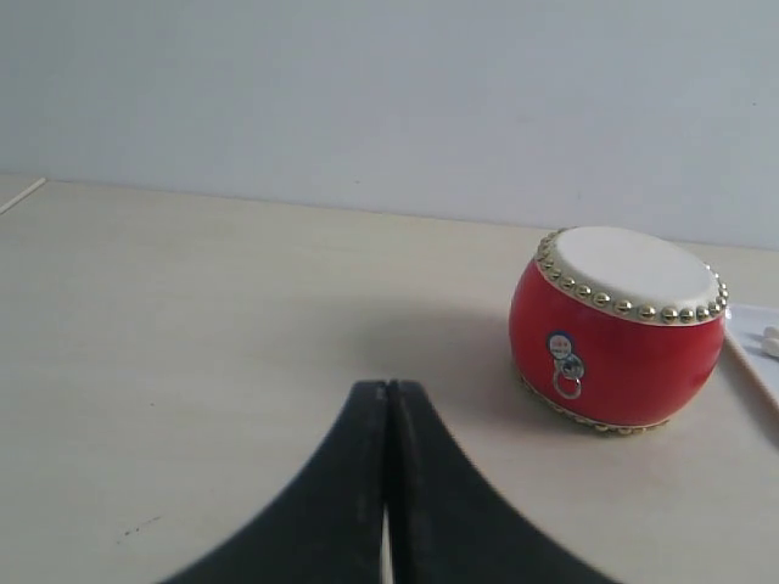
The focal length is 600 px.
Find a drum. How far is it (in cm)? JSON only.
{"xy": [617, 323], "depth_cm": 36.3}
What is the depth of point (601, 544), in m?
0.333
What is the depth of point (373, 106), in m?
0.626
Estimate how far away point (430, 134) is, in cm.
64.1
